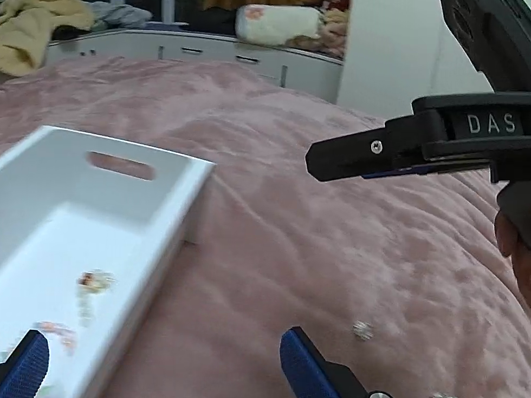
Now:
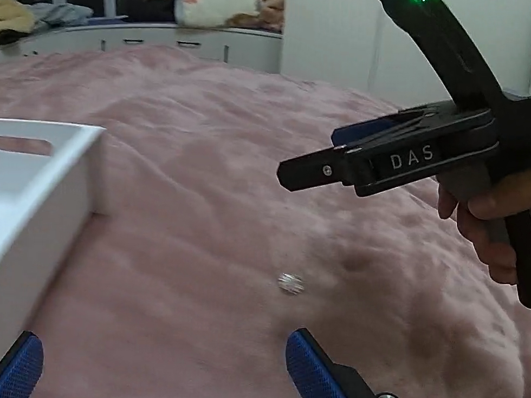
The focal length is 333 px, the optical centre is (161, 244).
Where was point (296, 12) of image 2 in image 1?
[357, 40]
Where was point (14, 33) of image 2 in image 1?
[73, 30]
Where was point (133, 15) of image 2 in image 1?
[192, 24]
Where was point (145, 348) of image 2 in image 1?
[239, 384]
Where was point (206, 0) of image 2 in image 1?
[268, 18]
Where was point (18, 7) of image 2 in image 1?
[78, 4]
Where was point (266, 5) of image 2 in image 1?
[326, 28]
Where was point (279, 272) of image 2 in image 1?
[354, 318]
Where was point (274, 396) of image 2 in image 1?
out of view
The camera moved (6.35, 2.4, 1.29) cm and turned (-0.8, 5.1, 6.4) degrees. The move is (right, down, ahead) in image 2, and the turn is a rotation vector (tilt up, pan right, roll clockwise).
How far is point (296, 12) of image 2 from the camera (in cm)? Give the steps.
In image 1: (357, 40)
Lens distortion: too large to triangulate
Depth: about 99.6 cm
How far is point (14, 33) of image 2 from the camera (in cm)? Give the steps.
In image 1: (73, 30)
Lens distortion: too large to triangulate
Depth: about 153.2 cm
